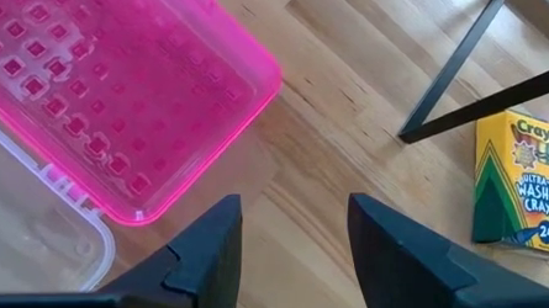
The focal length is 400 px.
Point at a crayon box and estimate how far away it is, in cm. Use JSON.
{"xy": [528, 185], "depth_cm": 28.5}
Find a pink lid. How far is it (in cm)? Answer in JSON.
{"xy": [72, 54], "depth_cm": 25.0}
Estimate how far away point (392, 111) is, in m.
0.307
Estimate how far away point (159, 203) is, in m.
0.230
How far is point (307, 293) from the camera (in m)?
0.260
